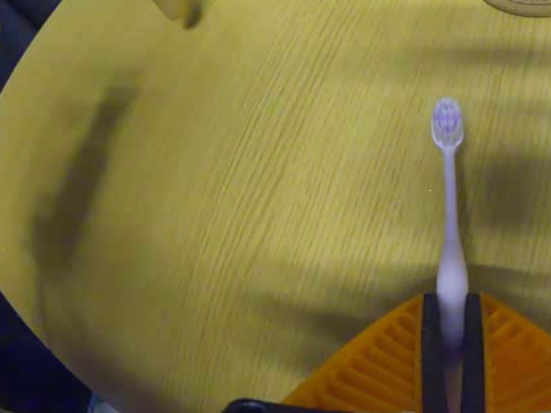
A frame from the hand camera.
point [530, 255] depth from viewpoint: 167 mm.
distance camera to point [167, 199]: 298 mm.
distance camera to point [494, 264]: 175 mm.
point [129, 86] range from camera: 371 mm.
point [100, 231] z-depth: 334 mm.
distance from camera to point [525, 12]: 190 mm.
